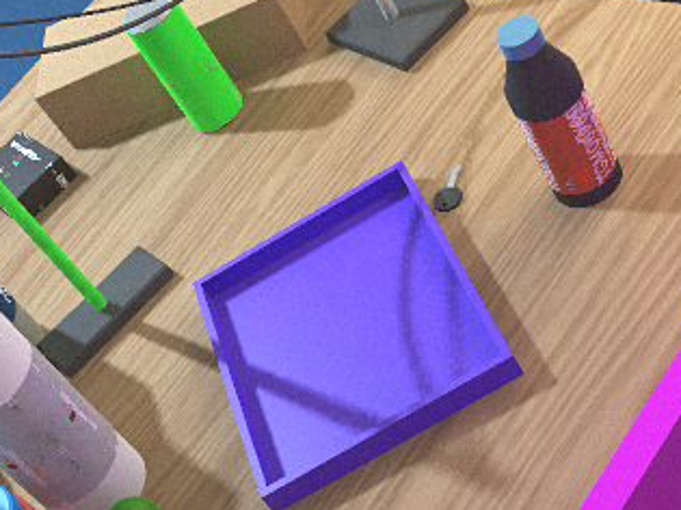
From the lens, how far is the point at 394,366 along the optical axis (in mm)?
983

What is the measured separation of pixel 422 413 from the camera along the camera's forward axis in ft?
3.040

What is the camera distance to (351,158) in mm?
1161

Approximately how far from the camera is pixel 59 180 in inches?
51.84

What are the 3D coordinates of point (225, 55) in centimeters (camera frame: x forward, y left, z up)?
(129.0, 10.8, 18.8)

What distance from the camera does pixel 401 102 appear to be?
1.180 m

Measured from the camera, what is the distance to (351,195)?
1095 mm

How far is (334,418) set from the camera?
97.6 centimetres

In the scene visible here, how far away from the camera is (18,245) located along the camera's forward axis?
1.297 m

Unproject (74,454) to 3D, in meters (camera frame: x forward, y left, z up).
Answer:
(0.961, 0.187, -0.140)

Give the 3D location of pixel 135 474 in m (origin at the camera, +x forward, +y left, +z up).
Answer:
(1.012, 0.152, -0.162)

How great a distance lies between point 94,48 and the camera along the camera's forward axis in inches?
52.13
